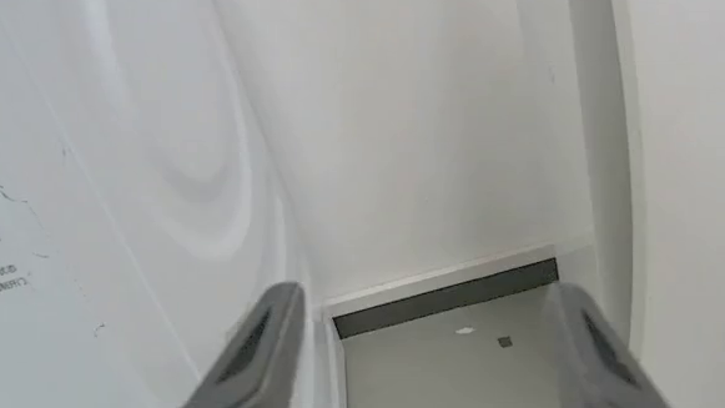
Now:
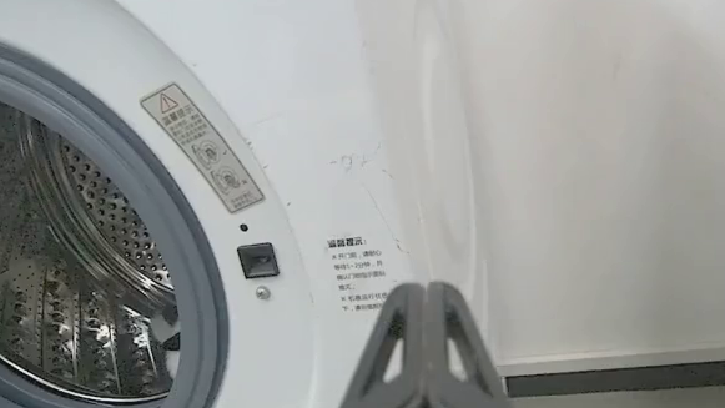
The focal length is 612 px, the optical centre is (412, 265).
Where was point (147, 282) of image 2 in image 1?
out of view
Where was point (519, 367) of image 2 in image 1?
[346, 305]
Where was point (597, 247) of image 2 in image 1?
[403, 162]
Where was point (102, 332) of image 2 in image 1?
out of view
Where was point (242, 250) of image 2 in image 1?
out of view
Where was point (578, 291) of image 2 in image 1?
[392, 213]
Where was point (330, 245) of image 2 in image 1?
out of view
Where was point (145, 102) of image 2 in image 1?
out of view
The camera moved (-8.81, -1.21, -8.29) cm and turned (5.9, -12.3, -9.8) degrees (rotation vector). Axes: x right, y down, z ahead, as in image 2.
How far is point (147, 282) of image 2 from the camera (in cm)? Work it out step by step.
Same point in image 1: out of view, so can't triangulate
Depth: about 75.7 cm
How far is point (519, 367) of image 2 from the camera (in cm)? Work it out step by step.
Same point in image 1: (346, 305)
Lens distortion: small
Corrected for the turn = (346, 305) rotated by (-5.9, 12.3, 9.8) degrees = (466, 368)
Disparity in x = 466 - 519 = -53 px
Pixels from centre = 466 - 412 = 54 px
Depth = (focal length * move right - pixels from centre * move ahead) / disparity = (612 * (-8.81) - 54 * (-8.29)) / (-53) = (-5391.72 - (-447.66)) / (-53) = -4944.06 / (-53) = 93.3 cm
